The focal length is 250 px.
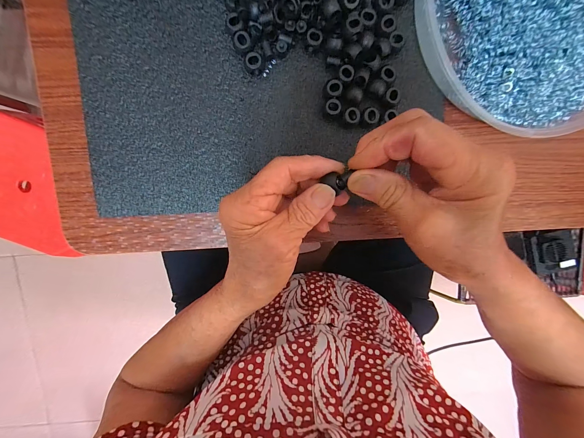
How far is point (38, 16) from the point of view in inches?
9.14

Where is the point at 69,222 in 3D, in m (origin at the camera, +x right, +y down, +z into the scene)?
(-0.226, 0.003, 0.253)

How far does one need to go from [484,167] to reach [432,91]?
0.157 m

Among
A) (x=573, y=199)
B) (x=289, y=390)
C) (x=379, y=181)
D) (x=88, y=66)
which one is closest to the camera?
(x=379, y=181)

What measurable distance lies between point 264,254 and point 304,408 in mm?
136

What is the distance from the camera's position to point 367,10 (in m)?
0.216

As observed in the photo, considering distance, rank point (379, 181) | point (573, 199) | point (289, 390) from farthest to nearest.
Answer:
point (573, 199) > point (289, 390) > point (379, 181)

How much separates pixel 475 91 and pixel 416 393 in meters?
0.265

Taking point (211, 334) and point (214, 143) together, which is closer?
point (211, 334)

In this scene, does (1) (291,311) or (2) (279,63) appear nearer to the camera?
(2) (279,63)

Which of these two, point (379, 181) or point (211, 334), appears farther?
point (211, 334)

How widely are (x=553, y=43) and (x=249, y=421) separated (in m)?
0.384

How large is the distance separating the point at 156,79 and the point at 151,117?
34mm

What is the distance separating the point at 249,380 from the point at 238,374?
1.1 cm

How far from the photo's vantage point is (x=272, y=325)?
0.289 m

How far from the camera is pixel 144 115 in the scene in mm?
233

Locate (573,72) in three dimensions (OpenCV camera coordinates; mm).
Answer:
(235, -122, 209)

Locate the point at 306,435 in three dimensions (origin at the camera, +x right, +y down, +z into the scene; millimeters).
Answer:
(10, 155, 179)

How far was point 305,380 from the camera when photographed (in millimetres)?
216

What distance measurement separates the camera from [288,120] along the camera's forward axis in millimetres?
237

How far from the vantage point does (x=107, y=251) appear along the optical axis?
0.257m

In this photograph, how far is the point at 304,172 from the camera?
0.549ft

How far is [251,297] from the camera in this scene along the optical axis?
17.5cm
